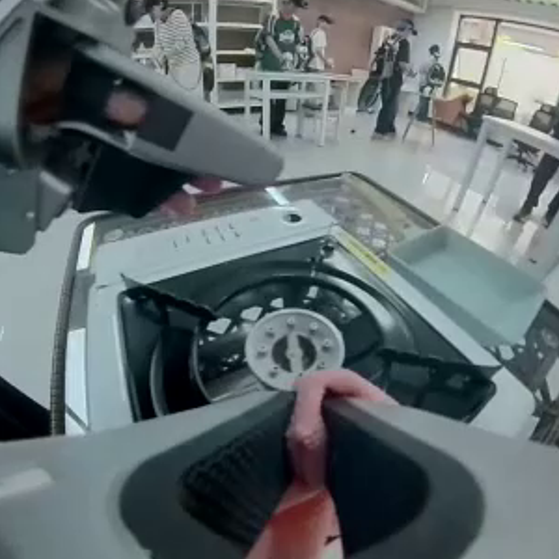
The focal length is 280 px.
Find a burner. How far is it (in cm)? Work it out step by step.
Position in the image: (291, 341)
Edges: (248, 366), (335, 326)
Apparent size = sqrt((335 - 248)**2 + (366 - 326)**2) = 96 px
Actual size ~ 6.8 cm
Distance from the camera = focal length * actual size / apparent size = 280 * 6.8 / 96 = 19.8 cm
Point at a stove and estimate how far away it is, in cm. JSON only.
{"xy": [204, 312], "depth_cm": 18.4}
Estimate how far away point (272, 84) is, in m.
2.73
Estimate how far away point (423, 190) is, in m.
2.40
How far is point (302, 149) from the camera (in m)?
2.90
